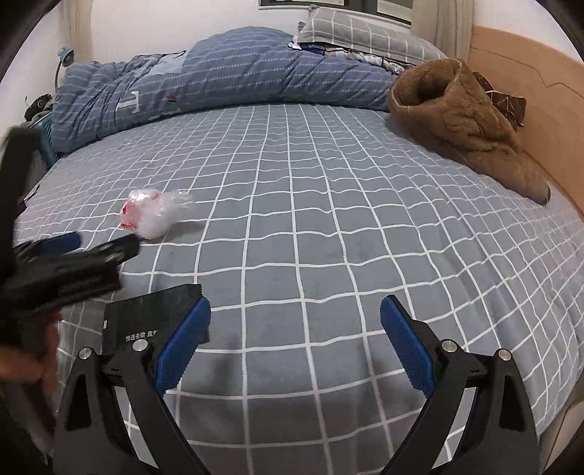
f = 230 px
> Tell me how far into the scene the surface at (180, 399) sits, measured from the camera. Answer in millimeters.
approximately 114 mm
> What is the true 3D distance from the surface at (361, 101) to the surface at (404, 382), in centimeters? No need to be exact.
approximately 77 cm
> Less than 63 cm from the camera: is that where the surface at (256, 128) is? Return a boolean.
true
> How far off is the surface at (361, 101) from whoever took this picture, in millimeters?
approximately 631 mm
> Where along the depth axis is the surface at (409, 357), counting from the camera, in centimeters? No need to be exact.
approximately 8 cm
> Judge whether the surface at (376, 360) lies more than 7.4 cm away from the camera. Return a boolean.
true
